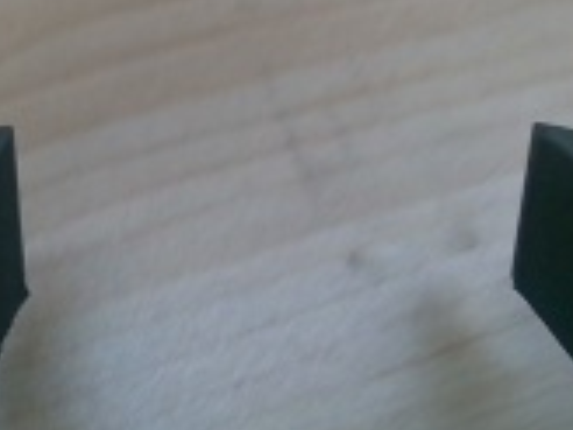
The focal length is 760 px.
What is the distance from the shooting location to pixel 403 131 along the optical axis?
134 mm

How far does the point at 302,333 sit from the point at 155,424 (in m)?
0.025

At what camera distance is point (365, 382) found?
0.377ft

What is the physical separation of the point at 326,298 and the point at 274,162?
0.081 feet

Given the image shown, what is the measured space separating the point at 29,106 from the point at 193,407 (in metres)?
0.057

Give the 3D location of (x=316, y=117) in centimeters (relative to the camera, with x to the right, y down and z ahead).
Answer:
(0.5, -1.7, 13.3)

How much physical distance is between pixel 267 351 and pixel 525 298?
41 mm

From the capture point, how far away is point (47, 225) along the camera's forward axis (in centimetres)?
11.8

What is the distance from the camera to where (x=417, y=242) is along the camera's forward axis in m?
0.125

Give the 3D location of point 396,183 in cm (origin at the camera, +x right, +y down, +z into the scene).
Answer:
(1.8, -0.5, 12.9)

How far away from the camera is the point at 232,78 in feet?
0.438

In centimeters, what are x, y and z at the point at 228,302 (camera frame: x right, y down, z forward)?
(-0.9, 1.3, 11.7)

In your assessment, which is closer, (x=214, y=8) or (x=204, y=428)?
(x=204, y=428)

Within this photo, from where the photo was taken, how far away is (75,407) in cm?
10.8

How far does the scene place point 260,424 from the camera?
11.1 centimetres

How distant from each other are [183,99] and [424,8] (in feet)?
0.166

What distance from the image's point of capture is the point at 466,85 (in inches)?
5.50

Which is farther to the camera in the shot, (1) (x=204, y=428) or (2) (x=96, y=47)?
(2) (x=96, y=47)

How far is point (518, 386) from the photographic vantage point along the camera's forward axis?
0.118 metres
